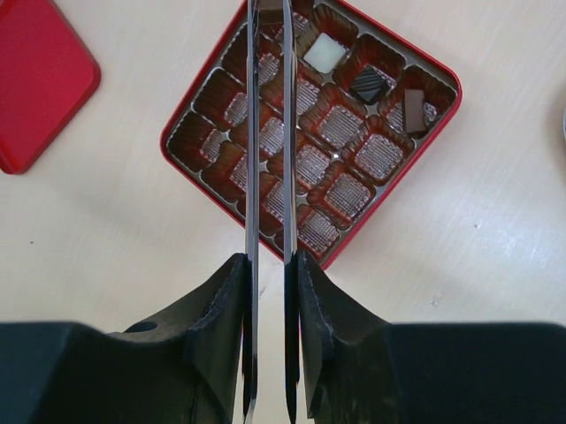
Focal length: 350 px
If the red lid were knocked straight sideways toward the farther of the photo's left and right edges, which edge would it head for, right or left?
Right

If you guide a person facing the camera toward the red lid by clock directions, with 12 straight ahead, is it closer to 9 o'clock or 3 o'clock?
3 o'clock

